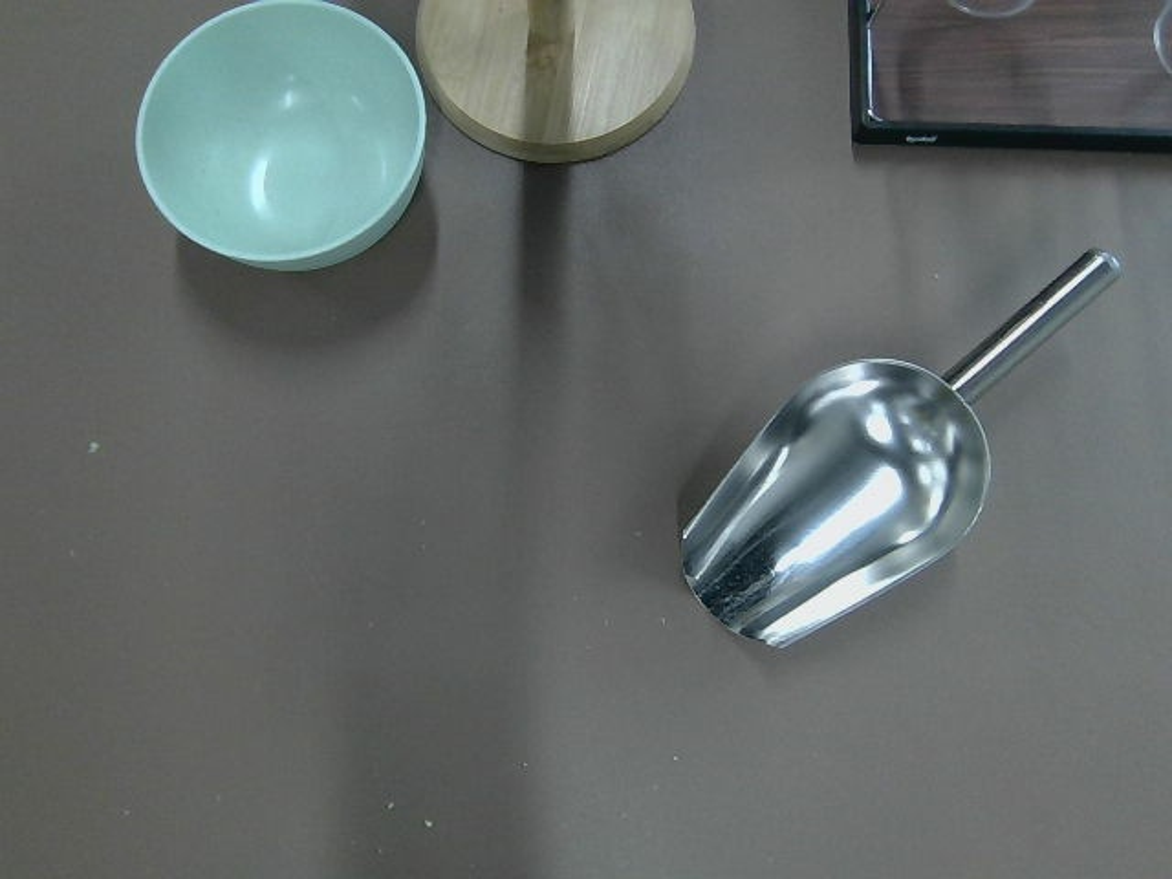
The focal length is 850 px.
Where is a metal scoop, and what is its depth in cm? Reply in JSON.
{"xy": [861, 484], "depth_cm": 39.6}
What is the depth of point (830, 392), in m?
0.39
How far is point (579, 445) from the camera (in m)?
0.42
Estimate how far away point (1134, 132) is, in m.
0.45
